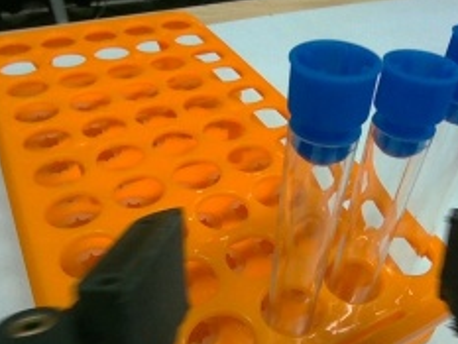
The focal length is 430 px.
**Question:** Does the blue cap seen at <317, 59> appear to the left or to the right of the orange rack seen at <138, 118> in the frame?
**Answer:** Right

**Question:** From where the camera sits, is the blue cap seen at <317, 59> farther or closer than the orange rack seen at <138, 118>?
**Answer:** Closer

**Question:** Quick check: is the blue cap seen at <317, 59> narrow enough for fingers that open to 3 centimetres? Yes or no?
**Answer:** Yes

